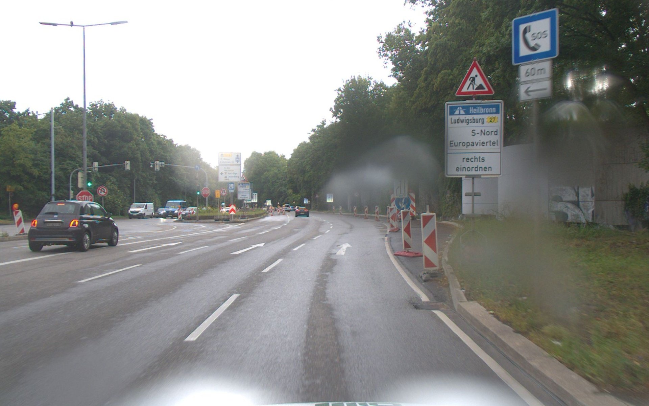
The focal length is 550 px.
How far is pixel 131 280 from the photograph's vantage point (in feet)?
33.8

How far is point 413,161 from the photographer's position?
2122 inches

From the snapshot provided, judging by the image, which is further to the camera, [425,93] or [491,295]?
[425,93]

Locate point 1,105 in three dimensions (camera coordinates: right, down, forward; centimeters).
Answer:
(-4567, -1251, 7602)

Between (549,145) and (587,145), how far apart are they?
1920 mm

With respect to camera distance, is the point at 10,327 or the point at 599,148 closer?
the point at 10,327

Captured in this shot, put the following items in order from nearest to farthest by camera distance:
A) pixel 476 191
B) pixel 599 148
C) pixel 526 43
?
pixel 526 43 < pixel 599 148 < pixel 476 191

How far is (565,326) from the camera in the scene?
5.47 m

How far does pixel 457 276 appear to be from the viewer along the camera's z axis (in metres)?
10.5

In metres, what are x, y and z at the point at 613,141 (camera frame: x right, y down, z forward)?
(12.31, -2.38, 23.69)

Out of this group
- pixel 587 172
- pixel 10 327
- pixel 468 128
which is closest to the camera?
pixel 10 327

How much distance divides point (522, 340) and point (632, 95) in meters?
13.3

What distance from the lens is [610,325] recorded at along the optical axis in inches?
237

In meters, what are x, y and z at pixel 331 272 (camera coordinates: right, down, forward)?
(0.04, 1.50, 11.87)

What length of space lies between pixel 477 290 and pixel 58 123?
7460cm

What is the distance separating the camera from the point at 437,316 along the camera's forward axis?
285 inches

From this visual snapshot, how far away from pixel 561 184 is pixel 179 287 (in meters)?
24.2

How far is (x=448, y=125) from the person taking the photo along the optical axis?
12360mm

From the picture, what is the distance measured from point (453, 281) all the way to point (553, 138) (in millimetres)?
27301

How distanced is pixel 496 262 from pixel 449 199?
36.9m

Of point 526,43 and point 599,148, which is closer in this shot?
point 526,43

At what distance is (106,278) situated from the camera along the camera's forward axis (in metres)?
10.6

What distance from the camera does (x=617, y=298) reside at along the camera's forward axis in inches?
293
